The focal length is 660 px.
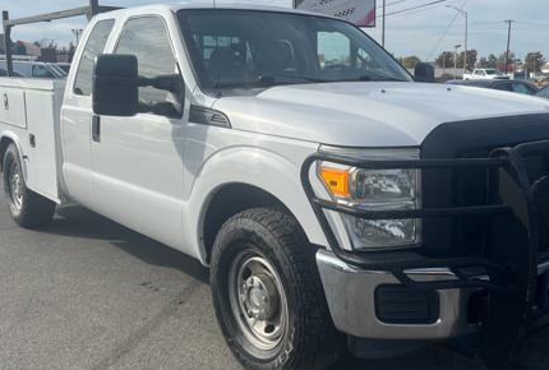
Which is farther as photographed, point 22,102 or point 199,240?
point 22,102

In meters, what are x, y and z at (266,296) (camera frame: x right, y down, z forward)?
(-0.04, 0.58, 3.43)

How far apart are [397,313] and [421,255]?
10.8 inches

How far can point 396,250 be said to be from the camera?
9.32 feet

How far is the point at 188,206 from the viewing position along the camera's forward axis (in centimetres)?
398

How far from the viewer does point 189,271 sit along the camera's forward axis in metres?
5.35

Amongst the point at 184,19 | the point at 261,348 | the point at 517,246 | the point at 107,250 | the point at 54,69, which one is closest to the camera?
the point at 517,246

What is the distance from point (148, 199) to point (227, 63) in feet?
3.46

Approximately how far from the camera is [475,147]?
2845 millimetres

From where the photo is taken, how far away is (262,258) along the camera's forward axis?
341cm

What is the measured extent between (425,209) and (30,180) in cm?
463

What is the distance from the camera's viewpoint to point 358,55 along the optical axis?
4.74 meters

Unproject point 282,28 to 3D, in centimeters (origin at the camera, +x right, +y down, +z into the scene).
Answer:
(6, -109, 456)

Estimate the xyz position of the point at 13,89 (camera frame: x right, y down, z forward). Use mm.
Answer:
(-2494, -916, 6476)

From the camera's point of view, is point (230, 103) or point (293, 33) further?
point (293, 33)

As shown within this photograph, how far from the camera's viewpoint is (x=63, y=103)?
555 cm

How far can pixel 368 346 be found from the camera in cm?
302

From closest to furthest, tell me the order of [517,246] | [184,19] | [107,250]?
[517,246], [184,19], [107,250]

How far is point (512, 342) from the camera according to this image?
2.75 metres

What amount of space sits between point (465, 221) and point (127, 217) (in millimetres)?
2683

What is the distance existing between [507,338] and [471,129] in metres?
0.92

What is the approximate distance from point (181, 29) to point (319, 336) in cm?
217

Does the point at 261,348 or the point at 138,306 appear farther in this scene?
the point at 138,306
